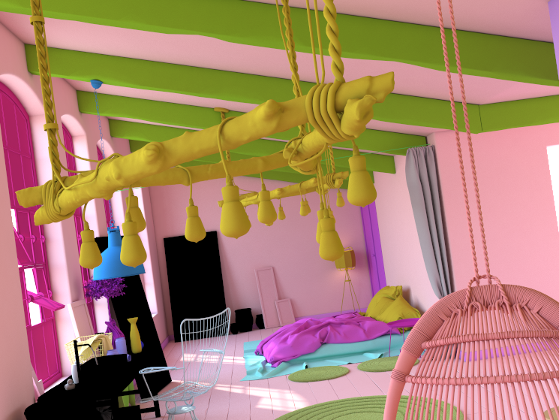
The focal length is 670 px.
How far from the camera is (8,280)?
5.31 meters

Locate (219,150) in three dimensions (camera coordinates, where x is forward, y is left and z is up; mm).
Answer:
(2224, 201, 198)

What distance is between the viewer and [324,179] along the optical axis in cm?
770

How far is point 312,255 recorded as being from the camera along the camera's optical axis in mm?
14418

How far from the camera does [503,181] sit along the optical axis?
28.1ft

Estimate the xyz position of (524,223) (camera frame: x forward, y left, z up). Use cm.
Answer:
(854, -313, -17)

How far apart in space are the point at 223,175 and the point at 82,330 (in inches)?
174

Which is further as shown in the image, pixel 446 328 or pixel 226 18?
pixel 226 18

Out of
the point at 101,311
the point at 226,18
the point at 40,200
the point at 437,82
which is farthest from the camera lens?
the point at 101,311

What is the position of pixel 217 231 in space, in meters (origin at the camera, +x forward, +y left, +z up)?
(14.34, 1.35, -0.46)

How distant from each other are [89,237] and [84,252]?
0.07m

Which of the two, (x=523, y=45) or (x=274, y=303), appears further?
(x=274, y=303)

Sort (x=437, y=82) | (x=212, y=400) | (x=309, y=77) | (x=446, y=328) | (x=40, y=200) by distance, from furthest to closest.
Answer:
1. (x=212, y=400)
2. (x=309, y=77)
3. (x=437, y=82)
4. (x=40, y=200)
5. (x=446, y=328)

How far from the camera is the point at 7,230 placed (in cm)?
543

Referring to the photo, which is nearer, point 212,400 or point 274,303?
point 212,400

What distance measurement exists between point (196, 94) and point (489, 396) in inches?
167

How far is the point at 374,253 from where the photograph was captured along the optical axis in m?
13.6

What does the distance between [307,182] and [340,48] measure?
564 centimetres

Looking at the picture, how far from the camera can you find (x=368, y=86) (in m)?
2.05

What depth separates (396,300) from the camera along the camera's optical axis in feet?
34.5

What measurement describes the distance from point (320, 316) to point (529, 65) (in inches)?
399

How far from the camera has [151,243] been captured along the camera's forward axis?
1363 centimetres

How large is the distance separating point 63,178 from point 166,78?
3.78 metres
